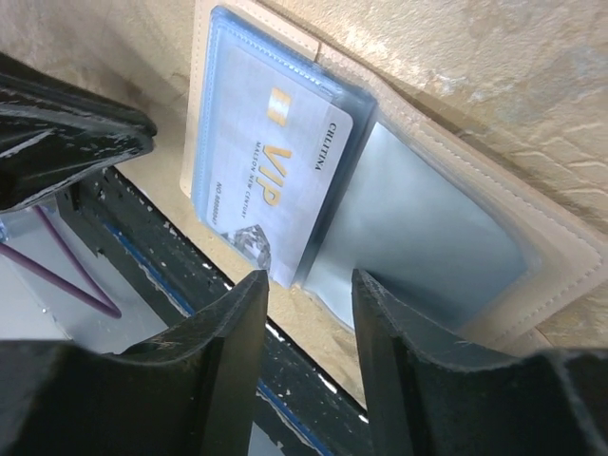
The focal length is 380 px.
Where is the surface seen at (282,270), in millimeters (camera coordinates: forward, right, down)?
(165, -13, 16)

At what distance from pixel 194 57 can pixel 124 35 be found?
0.05 meters

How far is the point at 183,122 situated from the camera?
0.605 ft

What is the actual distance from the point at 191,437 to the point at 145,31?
17.7 cm

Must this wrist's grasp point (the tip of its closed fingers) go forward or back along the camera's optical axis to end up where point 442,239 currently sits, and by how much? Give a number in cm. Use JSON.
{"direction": "back", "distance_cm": 2.6}

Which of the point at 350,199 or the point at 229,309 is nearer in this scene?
the point at 229,309

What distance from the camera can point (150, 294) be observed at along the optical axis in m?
0.30

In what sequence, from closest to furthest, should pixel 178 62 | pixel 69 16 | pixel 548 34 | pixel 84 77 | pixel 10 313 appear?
pixel 548 34
pixel 178 62
pixel 69 16
pixel 84 77
pixel 10 313

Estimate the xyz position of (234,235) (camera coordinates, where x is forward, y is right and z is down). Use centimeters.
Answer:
(17.4, -3.6, 0.1)

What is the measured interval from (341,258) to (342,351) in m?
0.06

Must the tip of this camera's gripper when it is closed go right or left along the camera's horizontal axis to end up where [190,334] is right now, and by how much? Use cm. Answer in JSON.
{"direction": "left", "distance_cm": 2.5}

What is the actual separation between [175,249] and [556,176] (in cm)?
21.8

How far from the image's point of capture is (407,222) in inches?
5.10

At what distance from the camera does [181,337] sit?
0.262 ft

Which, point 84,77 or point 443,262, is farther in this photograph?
point 84,77

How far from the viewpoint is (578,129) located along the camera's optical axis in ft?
0.29

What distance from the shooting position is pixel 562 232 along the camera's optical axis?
0.327ft

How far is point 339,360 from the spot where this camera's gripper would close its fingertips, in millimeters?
65

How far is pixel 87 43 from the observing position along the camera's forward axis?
8.22 inches

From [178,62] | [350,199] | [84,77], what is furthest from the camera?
[84,77]

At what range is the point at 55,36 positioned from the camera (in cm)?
22.9

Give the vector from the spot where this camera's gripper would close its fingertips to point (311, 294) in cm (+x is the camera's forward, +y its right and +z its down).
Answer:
(3.2, 0.1, 1.1)

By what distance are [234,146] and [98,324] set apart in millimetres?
436

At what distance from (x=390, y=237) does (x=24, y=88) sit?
146 millimetres

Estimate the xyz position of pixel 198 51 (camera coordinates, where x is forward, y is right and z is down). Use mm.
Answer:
(156, -48, -76)

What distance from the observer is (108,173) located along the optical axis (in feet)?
0.86

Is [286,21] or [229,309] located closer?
[229,309]
